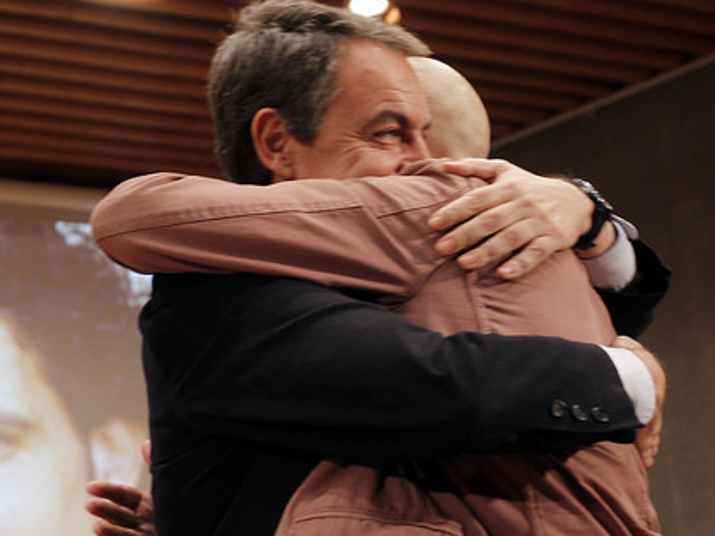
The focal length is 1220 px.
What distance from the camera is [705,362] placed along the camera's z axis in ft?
18.4

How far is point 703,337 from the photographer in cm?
564

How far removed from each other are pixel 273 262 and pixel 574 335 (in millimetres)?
350

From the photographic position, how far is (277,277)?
131 cm

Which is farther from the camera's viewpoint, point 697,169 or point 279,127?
point 697,169

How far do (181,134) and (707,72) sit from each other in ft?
8.43

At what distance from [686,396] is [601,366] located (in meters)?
4.57

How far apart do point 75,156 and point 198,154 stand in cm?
64

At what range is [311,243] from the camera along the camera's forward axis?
1.30m

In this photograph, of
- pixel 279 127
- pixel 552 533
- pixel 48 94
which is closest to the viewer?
pixel 552 533

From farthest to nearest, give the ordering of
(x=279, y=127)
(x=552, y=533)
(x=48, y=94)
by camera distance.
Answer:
(x=48, y=94) > (x=279, y=127) > (x=552, y=533)

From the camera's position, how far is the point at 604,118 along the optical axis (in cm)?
612

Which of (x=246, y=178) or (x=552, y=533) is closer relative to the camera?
(x=552, y=533)

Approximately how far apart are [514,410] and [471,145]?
2.44ft

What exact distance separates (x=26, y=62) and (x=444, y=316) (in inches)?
175

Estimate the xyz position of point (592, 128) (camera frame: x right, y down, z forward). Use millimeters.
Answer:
(1181, -699, 6159)

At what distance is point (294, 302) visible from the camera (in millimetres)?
1269

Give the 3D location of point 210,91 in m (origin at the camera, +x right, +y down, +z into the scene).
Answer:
(-0.21, -0.26, 1.75)

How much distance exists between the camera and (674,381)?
5.74 meters

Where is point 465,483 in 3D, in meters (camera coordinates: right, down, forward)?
(0.11, 0.23, 1.29)

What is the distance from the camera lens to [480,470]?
1.29 metres

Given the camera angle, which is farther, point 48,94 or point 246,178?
point 48,94

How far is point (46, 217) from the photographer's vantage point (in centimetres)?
652
